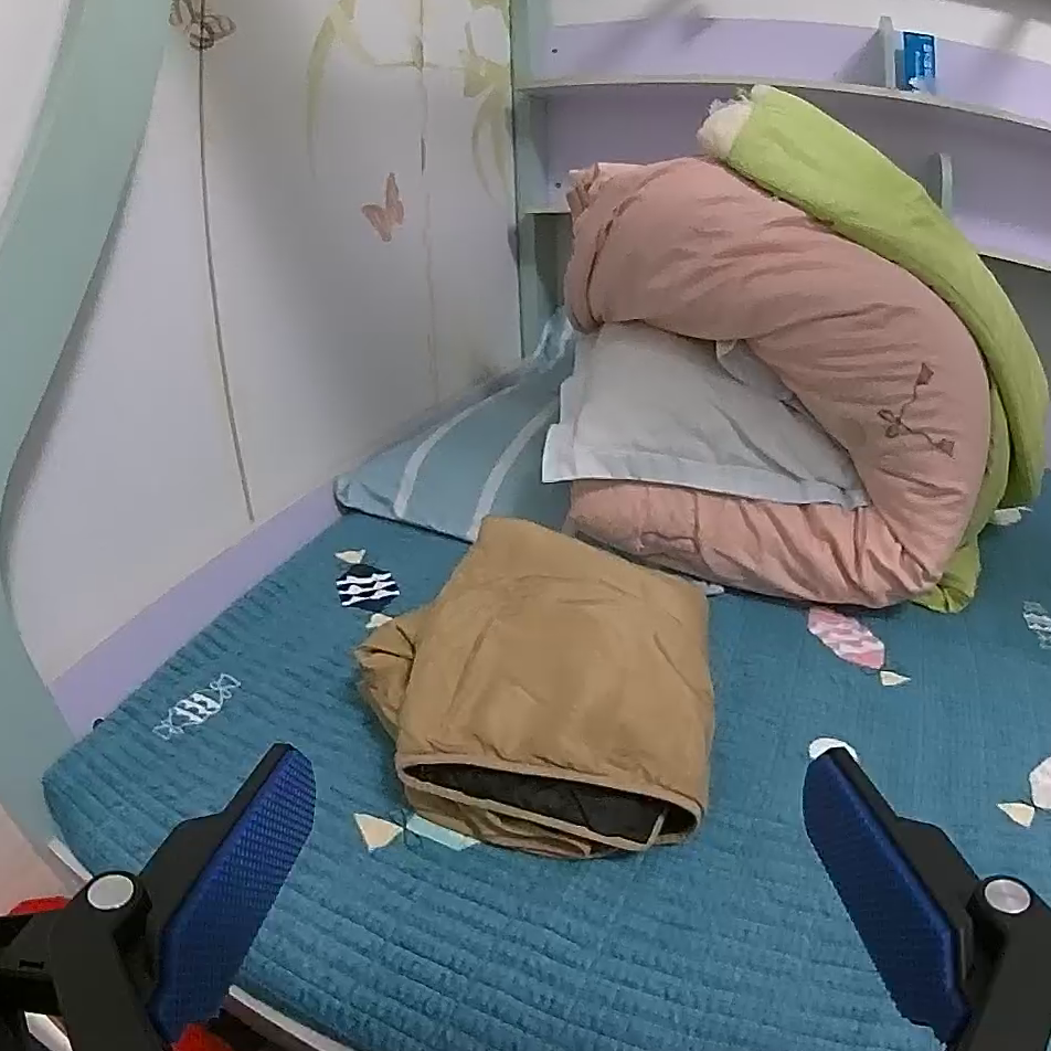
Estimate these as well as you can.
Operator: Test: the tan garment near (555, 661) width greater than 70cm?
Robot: No.
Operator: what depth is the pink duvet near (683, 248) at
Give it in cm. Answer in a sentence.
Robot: The camera is separated from the pink duvet by 65.7cm.
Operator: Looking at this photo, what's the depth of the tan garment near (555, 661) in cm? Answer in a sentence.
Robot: The distance between the lens and the tan garment near (555, 661) is 50.3cm.
